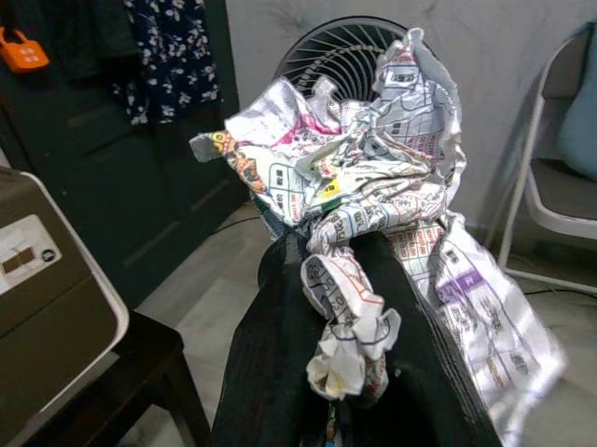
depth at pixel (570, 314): 101.2 cm
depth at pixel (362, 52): 49.6 cm
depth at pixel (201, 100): 111.9 cm
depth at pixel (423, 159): 9.9 cm
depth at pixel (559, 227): 79.7 cm
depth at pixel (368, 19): 48.7 cm
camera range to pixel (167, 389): 57.1 cm
